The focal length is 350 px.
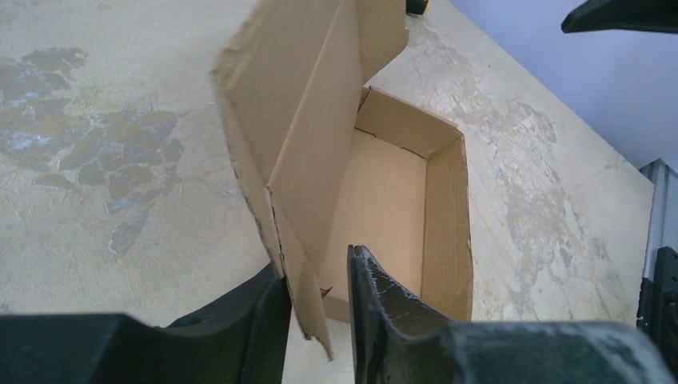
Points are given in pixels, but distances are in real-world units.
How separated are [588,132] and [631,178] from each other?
8.8 centimetres

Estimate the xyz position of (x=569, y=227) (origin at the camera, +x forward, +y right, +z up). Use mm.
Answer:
(388, 256, -39)

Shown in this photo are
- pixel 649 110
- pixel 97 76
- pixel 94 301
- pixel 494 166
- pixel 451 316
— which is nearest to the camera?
pixel 94 301

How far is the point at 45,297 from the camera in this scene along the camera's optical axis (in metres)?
0.185

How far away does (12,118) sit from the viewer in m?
0.222

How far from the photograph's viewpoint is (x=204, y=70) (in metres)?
0.299

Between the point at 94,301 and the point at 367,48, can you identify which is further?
the point at 367,48

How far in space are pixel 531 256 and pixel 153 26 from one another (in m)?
0.415

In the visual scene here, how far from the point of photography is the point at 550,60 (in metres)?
0.549

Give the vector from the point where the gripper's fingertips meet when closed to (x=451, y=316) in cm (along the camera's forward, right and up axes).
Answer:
(8.7, 8.1, -6.0)

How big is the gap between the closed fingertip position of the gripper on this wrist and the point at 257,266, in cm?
10.5

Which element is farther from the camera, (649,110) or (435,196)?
(649,110)

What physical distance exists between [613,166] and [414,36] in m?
0.344

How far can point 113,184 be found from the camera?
226 mm

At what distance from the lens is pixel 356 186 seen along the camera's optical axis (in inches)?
11.73

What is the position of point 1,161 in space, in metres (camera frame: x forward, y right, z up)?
(0.208, -0.208, 0.020)

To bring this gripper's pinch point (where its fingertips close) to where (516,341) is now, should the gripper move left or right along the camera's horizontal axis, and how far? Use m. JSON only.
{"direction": "right", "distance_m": 0.024}

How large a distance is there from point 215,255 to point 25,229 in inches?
4.12

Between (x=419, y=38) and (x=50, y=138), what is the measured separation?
1.363 ft

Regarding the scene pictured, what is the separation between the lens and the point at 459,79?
0.449 metres

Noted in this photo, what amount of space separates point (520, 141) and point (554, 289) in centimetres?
19.0

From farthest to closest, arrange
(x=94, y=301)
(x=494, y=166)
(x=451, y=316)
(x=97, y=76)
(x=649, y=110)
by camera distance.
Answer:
(x=649, y=110), (x=494, y=166), (x=97, y=76), (x=451, y=316), (x=94, y=301)

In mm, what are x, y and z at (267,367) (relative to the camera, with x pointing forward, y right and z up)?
(99, -22, -50)

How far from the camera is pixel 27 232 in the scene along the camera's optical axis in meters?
0.196

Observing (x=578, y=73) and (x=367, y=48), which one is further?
(x=578, y=73)

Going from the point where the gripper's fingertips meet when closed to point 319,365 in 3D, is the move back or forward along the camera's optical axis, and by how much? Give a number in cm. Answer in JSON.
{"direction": "forward", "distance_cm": 7.2}

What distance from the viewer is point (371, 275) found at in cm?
11.5
